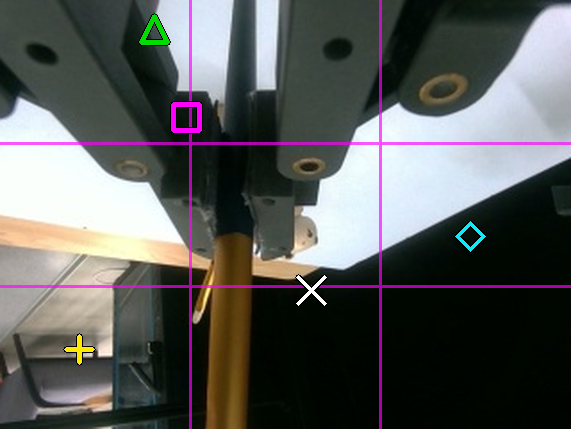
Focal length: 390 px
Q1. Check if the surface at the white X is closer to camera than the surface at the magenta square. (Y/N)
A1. N.

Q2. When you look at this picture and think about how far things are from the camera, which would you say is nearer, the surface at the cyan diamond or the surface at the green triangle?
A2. surface at the green triangle

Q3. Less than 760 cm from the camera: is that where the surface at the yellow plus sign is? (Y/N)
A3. Y.

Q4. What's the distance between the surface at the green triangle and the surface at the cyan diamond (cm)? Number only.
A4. 119.4

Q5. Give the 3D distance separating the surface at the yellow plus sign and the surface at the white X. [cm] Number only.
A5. 286.5

